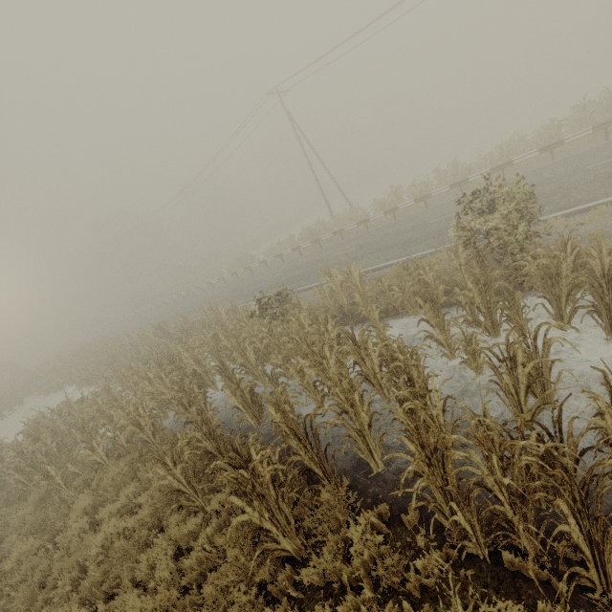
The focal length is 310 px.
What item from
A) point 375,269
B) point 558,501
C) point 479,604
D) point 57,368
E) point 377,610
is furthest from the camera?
point 57,368

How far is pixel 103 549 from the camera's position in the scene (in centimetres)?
648

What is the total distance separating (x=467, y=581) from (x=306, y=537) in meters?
2.36

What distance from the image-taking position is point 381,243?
1595 centimetres

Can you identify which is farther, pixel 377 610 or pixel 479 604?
pixel 377 610

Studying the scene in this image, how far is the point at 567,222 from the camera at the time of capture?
9242 mm

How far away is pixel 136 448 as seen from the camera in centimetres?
932

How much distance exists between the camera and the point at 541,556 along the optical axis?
3.47 metres

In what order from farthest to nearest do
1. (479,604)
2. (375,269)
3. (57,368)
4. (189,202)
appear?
(189,202)
(57,368)
(375,269)
(479,604)

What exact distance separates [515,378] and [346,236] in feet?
63.1

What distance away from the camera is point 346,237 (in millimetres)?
22688

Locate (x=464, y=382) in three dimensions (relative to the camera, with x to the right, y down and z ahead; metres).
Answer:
(3.26, 1.57, 6.30)

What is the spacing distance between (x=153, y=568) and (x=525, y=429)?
22.8 ft

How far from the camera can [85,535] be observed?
23.9 ft

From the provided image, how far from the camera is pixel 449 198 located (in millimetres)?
18391

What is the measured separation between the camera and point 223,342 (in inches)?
459

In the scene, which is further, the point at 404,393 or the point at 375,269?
the point at 375,269

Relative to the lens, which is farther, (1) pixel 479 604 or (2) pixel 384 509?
(2) pixel 384 509

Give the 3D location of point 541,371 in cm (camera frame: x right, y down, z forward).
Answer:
(364, 101, 473)

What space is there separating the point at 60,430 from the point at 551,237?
1828 centimetres

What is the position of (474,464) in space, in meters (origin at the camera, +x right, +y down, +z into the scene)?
(2.61, 2.45, 4.74)

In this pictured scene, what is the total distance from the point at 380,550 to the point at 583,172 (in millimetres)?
14235
